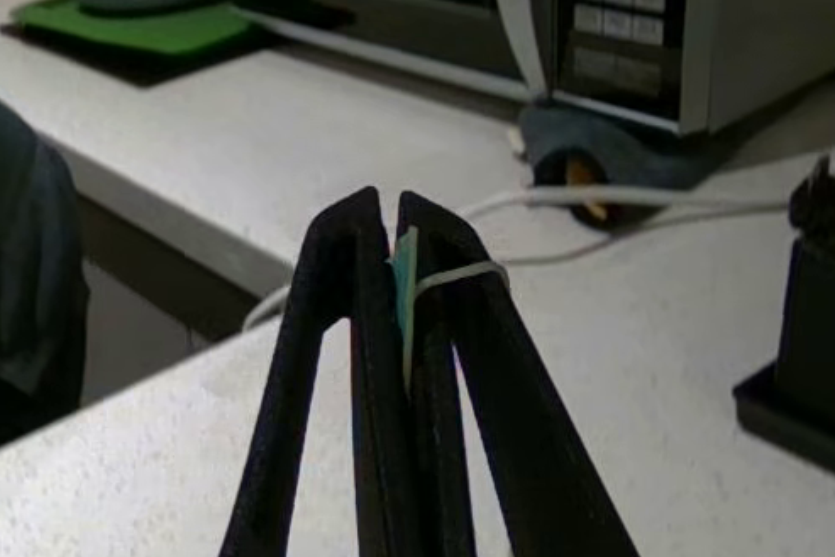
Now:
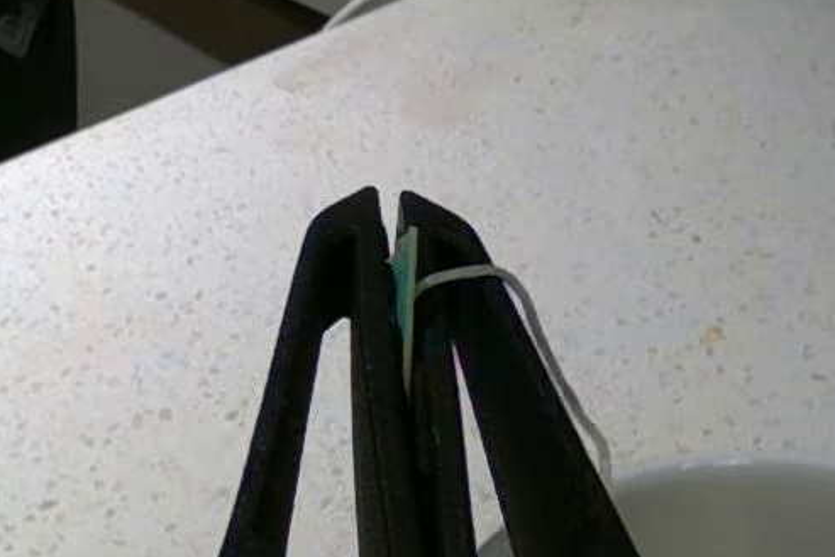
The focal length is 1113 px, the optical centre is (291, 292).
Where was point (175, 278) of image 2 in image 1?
out of view
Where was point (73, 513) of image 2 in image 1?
out of view
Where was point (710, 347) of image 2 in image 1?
out of view
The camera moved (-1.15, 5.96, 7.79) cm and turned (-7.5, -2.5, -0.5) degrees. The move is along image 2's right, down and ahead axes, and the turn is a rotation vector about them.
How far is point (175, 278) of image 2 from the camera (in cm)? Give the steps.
Match in image 1: out of view, so can't triangulate
Depth ≈ 34.8 cm
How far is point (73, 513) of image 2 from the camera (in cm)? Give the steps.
Match in image 1: out of view, so can't triangulate
Depth ≈ 27.6 cm
